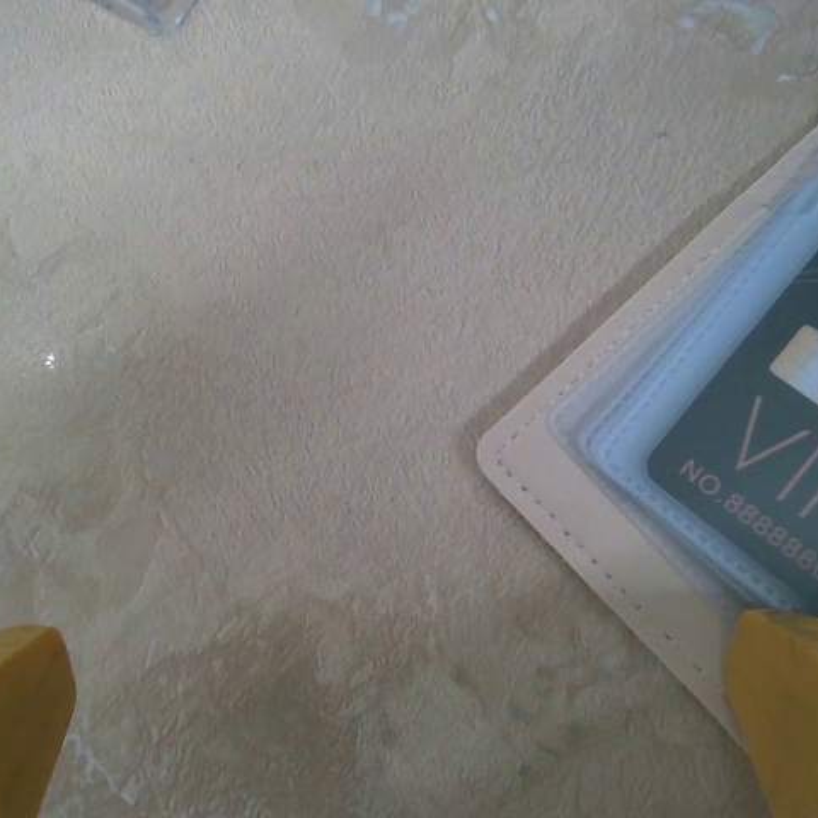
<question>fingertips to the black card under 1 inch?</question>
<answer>No.</answer>
